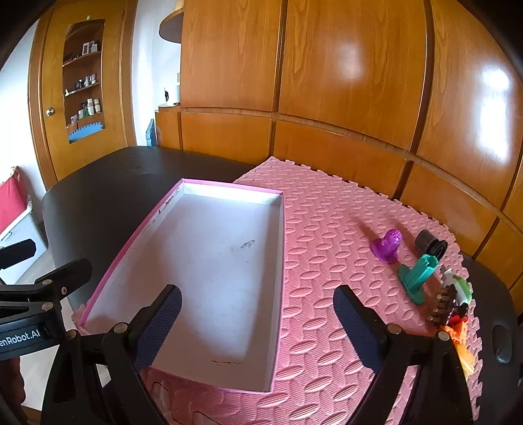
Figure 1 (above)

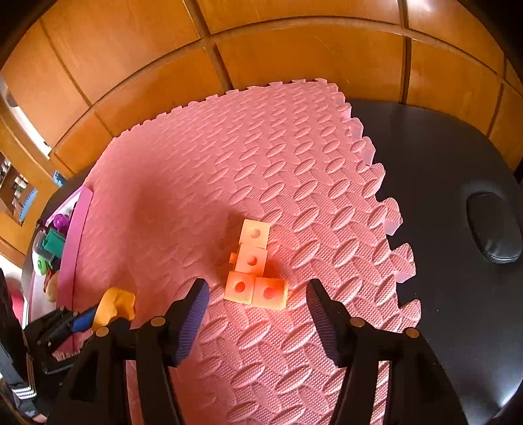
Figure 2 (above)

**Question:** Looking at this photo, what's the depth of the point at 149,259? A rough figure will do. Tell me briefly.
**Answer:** Roughly 7 inches.

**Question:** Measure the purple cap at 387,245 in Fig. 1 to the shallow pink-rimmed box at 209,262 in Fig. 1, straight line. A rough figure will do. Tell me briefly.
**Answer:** Just about 11 inches.

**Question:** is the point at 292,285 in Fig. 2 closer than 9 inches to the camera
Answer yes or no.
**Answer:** yes

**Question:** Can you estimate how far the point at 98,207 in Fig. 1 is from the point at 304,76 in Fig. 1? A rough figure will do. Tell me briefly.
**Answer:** About 24 inches, straight-line.

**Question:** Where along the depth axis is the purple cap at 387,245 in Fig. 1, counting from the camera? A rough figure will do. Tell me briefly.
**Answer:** Depth: 11 inches.

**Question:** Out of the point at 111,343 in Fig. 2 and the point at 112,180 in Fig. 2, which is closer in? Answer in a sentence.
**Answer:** I'd say the point at 111,343 in Fig. 2.

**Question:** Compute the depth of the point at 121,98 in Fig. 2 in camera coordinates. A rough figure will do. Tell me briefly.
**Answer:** Estimated at 13 inches.

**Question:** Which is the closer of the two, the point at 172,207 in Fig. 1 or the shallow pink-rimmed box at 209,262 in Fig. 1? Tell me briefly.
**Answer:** Going with the shallow pink-rimmed box at 209,262 in Fig. 1.

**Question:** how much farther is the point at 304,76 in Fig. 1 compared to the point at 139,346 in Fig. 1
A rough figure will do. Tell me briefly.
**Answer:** 13 inches, approximately.

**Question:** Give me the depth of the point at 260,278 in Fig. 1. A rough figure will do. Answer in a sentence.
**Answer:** The point at 260,278 in Fig. 1 sits about 9 inches away.

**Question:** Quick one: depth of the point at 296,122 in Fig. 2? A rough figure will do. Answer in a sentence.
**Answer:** The depth is 9 inches.

